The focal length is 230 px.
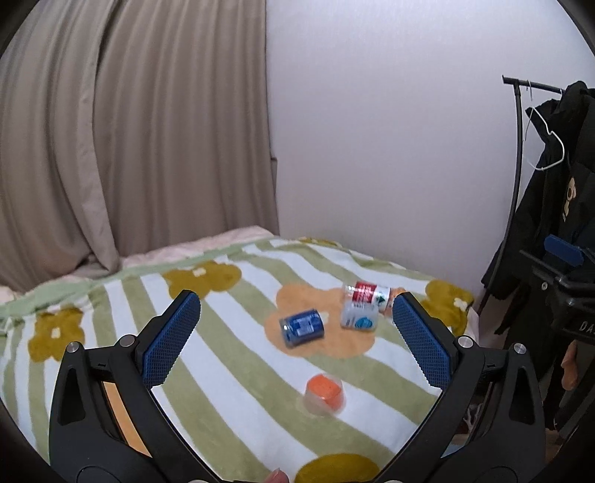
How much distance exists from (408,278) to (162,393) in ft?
2.212

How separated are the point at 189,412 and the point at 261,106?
140.8cm

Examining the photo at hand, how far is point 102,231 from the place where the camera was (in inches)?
22.45

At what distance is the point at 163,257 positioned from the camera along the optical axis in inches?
34.86

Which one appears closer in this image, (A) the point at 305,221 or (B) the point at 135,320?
(B) the point at 135,320

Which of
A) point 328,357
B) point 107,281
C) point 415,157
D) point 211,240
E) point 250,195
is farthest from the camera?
point 250,195

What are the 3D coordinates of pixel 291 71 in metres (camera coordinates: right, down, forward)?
(-0.028, -0.884, 1.027)

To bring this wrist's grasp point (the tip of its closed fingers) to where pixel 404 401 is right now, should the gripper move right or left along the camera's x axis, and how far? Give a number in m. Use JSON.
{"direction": "right", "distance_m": 0.167}

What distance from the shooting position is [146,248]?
0.950 m

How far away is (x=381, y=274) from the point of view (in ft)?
2.135

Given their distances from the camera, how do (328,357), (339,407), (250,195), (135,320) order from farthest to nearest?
(250,195) → (135,320) → (328,357) → (339,407)

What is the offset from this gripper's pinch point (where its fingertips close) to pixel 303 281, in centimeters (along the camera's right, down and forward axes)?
(2.0, 9.9, 50.0)

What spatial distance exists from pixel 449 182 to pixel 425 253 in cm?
28.8

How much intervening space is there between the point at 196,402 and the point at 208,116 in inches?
47.99

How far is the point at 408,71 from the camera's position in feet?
2.041

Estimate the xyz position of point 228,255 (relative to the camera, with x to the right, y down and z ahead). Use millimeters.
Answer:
(-253, 81, 824)

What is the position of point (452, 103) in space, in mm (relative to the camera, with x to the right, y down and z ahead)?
(527, -444, 552)

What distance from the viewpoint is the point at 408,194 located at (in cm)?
78.8

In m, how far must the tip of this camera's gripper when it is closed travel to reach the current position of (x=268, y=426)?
0.288

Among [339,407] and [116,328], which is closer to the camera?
[339,407]

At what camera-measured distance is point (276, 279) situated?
2.094ft

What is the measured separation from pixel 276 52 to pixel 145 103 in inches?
31.72

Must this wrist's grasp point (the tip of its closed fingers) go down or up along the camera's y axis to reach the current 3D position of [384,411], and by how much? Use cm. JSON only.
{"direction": "down", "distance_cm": 22.9}

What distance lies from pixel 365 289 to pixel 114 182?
1101 mm

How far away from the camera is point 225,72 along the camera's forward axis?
1.034 metres

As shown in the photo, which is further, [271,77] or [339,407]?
[271,77]

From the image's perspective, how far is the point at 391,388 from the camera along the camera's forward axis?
0.287m
